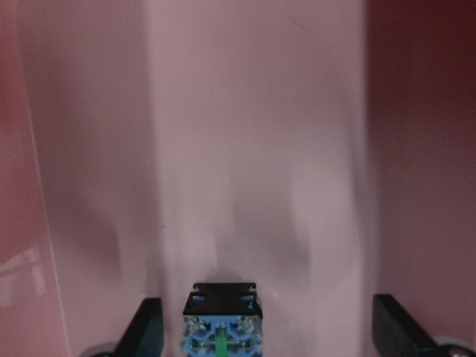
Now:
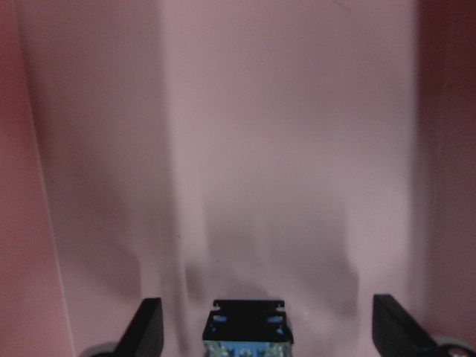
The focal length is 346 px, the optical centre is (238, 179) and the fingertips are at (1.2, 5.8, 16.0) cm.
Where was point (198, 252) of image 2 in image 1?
[179, 241]
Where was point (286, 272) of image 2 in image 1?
[257, 258]
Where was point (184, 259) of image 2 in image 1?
[167, 247]
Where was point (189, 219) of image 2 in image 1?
[171, 212]
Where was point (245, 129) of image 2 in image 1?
[218, 131]
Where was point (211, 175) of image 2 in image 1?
[190, 172]
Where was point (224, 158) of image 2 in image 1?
[201, 157]
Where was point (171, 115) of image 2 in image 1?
[155, 119]
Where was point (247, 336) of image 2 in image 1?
[222, 312]
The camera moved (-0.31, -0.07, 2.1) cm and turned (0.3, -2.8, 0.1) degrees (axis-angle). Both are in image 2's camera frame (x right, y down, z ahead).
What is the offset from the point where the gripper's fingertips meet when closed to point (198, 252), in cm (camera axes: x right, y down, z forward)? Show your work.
Same point in image 1: (179, 241)
Lens distortion: small
Corrected for the turn = (179, 241) rotated by (-0.3, 2.8, -0.1) degrees = (196, 243)
Disparity in y = 243 - 252 = -9 px, too small to triangulate
Estimated depth: about 15.3 cm
Right of the camera = (x - centre x) * depth / focal length = (198 - 238) * 15.3 / 346 = -1.8 cm
Down from the camera = (y - centre y) * depth / focal length = (252 - 179) * 15.3 / 346 = 3.2 cm
Offset = (right, down, depth) - fingertips = (-1.8, 3.2, 15.3) - (1.2, 5.8, 16.0) = (-3.0, -2.6, -0.7) cm
Between the fingers? no
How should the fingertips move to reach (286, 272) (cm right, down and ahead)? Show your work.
Same point in image 1: (257, 258)
Lens distortion: small
Corrected for the turn = (257, 258) rotated by (-0.3, 2.8, -0.1) degrees = (274, 260)
Disparity in x = 274 - 286 = -12 px
Pixels from centre = 274 - 238 = 36 px
Depth = (focal length * move right - pixels from centre * move ahead) / disparity = (346 * (-0.31) - 36 * 2.1) / (-12) = (-107.26 - 75.6) / (-12) = -182.86 / (-12) = 15.2 cm
Right of the camera = (x - centre x) * depth / focal length = (286 - 238) * 15.2 / 346 = 2.1 cm
Down from the camera = (y - centre y) * depth / focal length = (272 - 179) * 15.2 / 346 = 4.1 cm
Offset = (right, down, depth) - fingertips = (2.1, 4.1, 15.2) - (1.2, 5.8, 16.0) = (0.9, -1.7, -0.8) cm
Between the fingers? maybe
